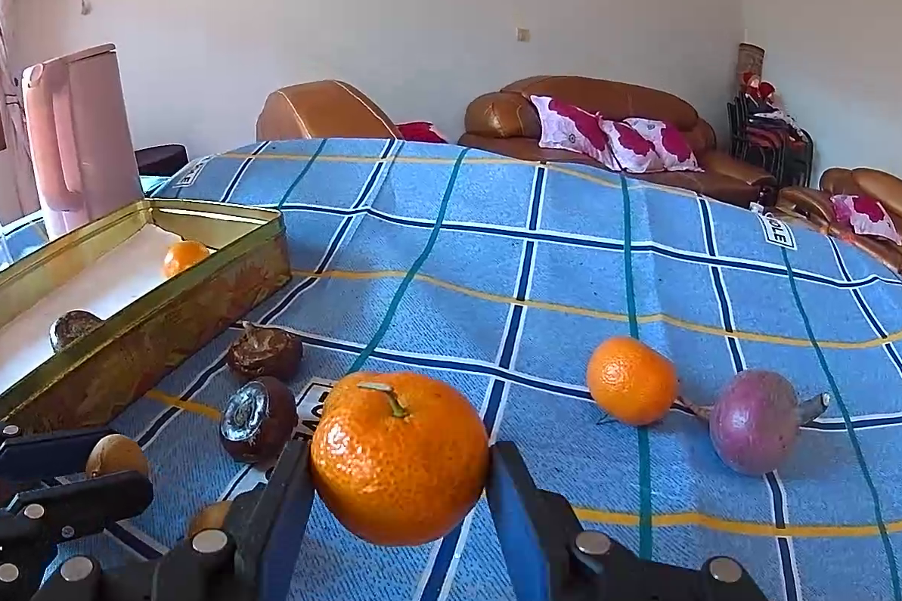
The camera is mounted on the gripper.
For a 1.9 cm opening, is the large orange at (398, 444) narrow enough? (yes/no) no
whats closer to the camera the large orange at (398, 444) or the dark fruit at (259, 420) The large orange is closer to the camera.
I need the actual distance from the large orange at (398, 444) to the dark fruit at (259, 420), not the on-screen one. About 103 mm apart.
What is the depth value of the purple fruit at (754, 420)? I'd say 156 mm.
